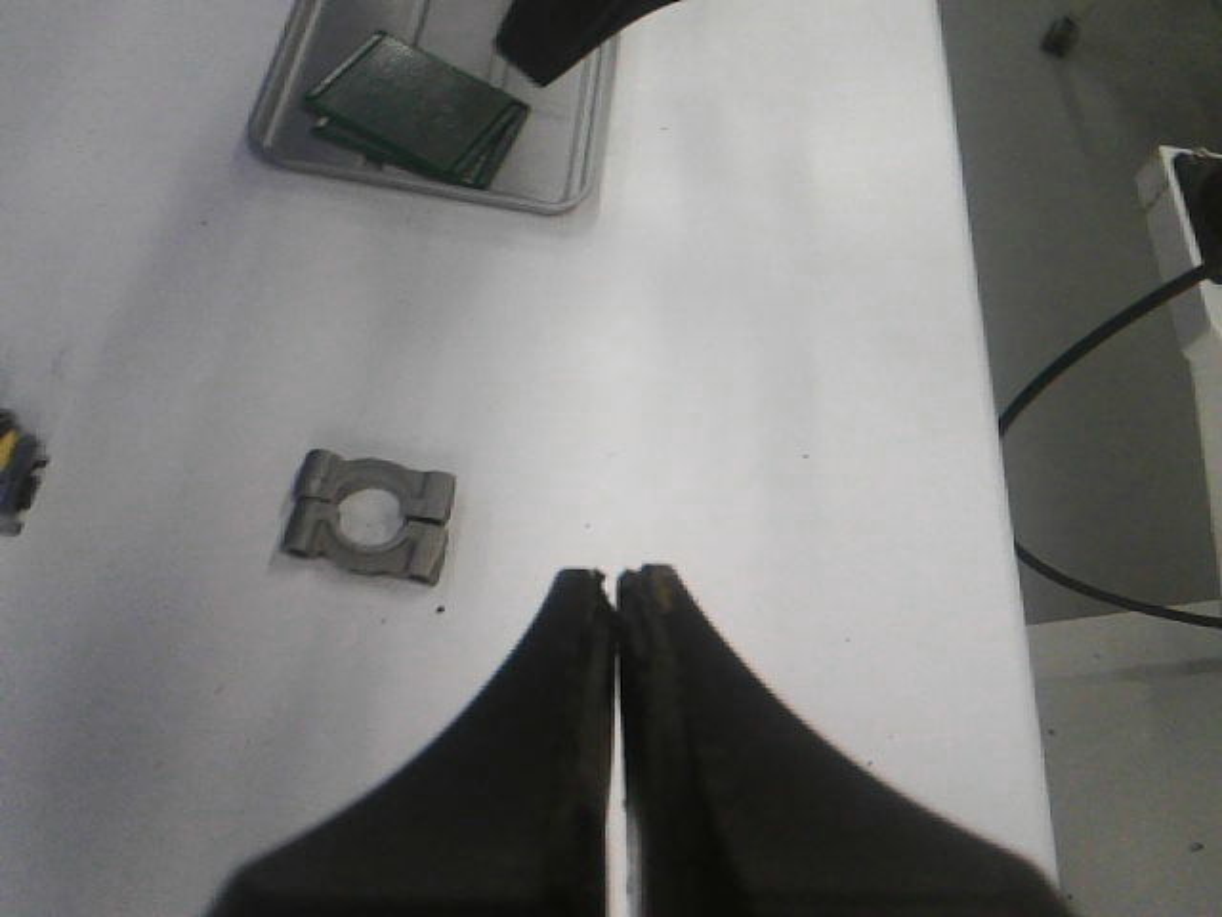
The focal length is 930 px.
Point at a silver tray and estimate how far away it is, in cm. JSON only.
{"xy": [554, 163], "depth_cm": 42.4}
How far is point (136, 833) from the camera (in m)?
0.275
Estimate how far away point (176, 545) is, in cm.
31.7
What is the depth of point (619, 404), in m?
0.369
